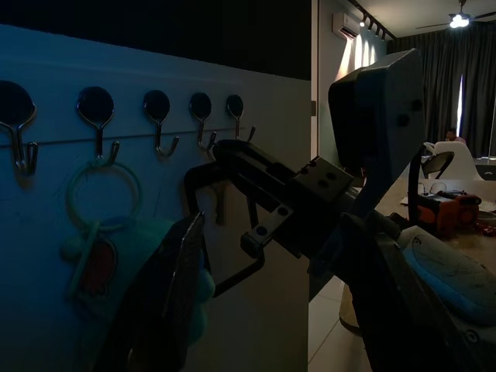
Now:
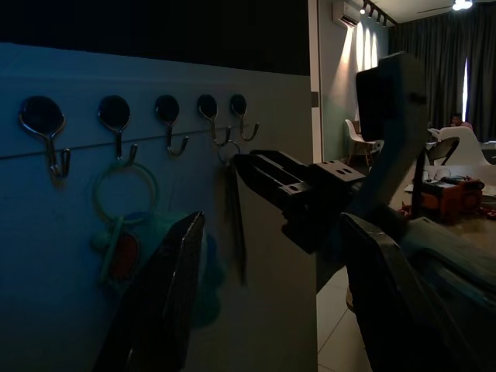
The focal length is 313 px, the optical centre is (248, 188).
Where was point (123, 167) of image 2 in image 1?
[103, 167]
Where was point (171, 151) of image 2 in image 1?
[160, 152]
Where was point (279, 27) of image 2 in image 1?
[280, 28]
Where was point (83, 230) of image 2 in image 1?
[52, 236]
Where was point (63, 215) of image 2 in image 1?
[28, 219]
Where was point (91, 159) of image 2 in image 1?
[66, 156]
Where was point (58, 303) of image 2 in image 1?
[16, 320]
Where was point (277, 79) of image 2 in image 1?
[276, 82]
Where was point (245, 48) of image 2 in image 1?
[244, 47]
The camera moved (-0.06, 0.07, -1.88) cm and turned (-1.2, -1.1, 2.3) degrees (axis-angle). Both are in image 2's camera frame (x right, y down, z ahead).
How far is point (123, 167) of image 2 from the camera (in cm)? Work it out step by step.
Match in image 1: (103, 167)
Lens distortion: small
Corrected for the turn = (103, 167) rotated by (1.2, 1.1, -2.3) degrees = (109, 166)
Shift in x = 109 - 123 = -14 px
Pixels from centre = 109 - 248 = -139 px
Depth = (focal length · move right - pixels from centre · move ahead) / shift = (313 · (-0.06) - (-139) · (-1.88)) / (-14) = (-18.78 - 261.32) / (-14) = -280.1 / (-14) = 20.0 cm
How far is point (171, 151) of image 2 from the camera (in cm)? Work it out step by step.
Match in image 1: (160, 152)
Lens distortion: small
Corrected for the turn = (160, 152) rotated by (1.2, 1.1, -2.3) degrees = (165, 149)
Shift in x = 165 - 171 = -6 px, too small to triangulate
Estimated depth ≈ 22.8 cm
